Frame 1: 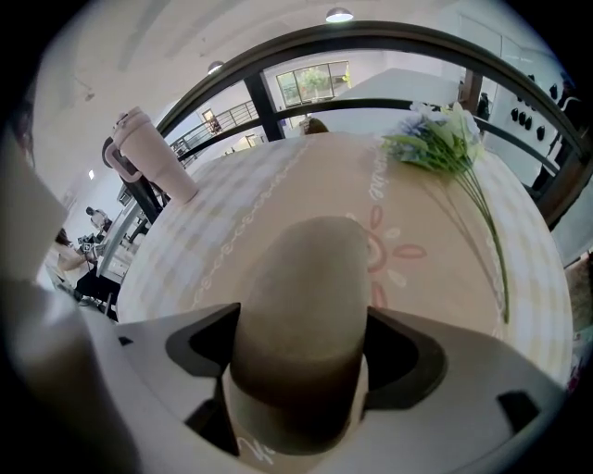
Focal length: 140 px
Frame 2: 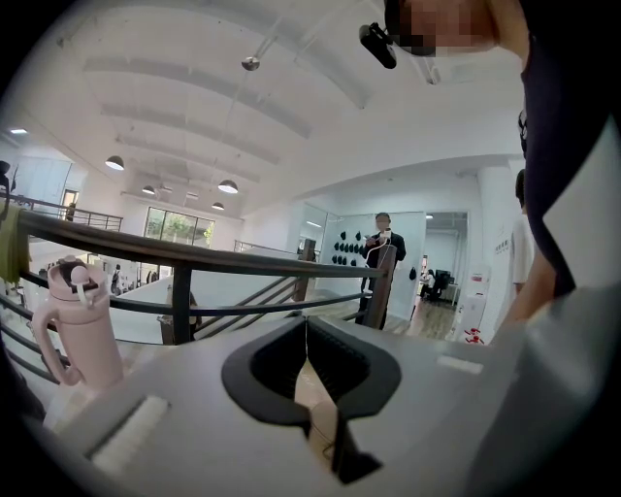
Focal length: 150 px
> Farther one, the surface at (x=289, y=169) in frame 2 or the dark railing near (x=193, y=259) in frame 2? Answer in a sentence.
The surface at (x=289, y=169) in frame 2 is further.
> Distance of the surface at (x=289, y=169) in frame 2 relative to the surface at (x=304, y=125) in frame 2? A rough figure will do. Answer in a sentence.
It's about 99 centimeters.
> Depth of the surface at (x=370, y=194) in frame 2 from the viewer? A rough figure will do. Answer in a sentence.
The surface at (x=370, y=194) in frame 2 sits about 314 centimeters away.
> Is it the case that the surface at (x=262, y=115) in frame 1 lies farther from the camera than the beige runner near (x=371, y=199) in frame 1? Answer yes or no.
Yes
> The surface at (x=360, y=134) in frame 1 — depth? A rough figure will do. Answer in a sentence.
It's about 27 centimeters away.
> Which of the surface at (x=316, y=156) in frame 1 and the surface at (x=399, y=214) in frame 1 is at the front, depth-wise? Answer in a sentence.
The surface at (x=399, y=214) in frame 1 is nearer.
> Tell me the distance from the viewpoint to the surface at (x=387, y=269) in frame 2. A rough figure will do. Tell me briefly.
Estimated at 138 centimeters.
